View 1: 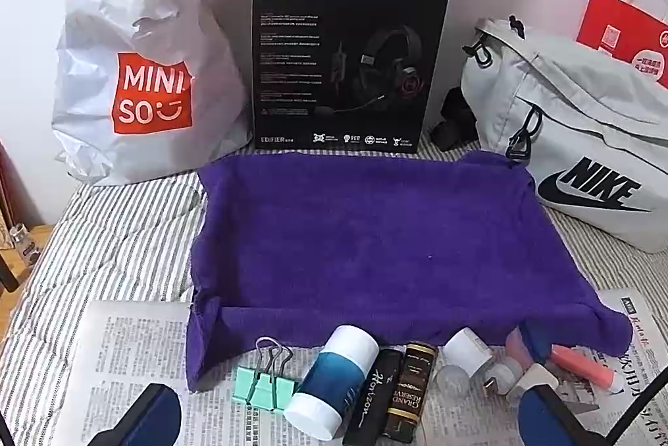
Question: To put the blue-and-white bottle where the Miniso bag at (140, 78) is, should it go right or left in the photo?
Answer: left

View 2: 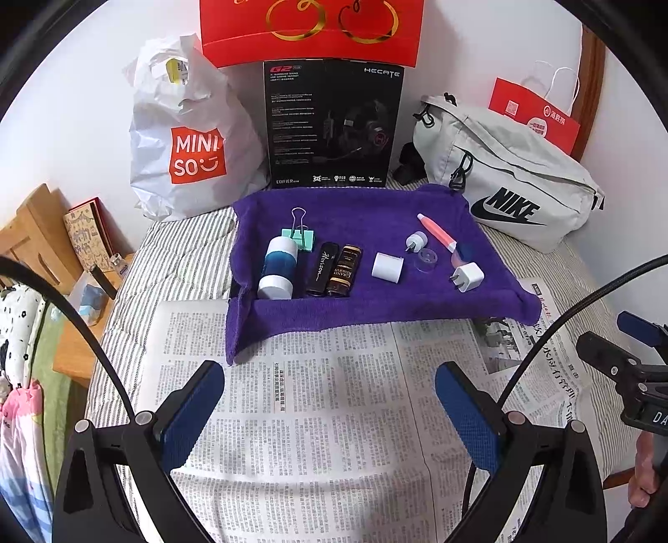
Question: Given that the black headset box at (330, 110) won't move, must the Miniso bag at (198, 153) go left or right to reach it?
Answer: right

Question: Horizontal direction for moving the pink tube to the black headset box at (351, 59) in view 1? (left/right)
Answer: left

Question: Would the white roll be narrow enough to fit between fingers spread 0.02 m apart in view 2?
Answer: nope

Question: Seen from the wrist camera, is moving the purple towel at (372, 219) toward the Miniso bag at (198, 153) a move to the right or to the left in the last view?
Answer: left

